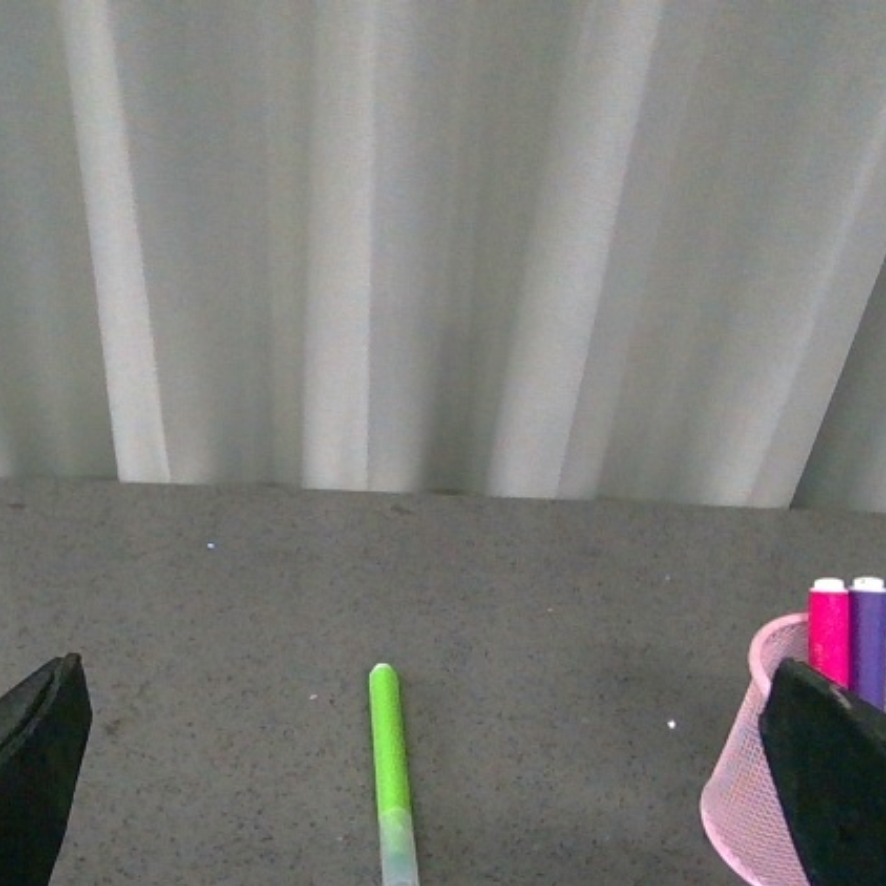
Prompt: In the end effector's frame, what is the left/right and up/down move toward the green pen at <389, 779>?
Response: 0.014 m to the right / 0.243 m down

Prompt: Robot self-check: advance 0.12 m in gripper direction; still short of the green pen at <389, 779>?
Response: yes

